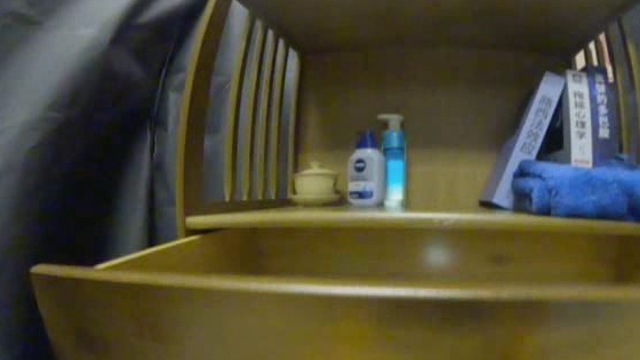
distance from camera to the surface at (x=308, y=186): 25 in.
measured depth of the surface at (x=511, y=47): 25 in.
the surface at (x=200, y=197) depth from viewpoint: 17 in.
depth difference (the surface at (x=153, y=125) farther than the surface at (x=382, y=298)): 27 in.
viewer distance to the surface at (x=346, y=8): 22 in.
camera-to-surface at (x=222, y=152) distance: 32 in.
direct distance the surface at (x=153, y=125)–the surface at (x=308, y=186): 18 in.
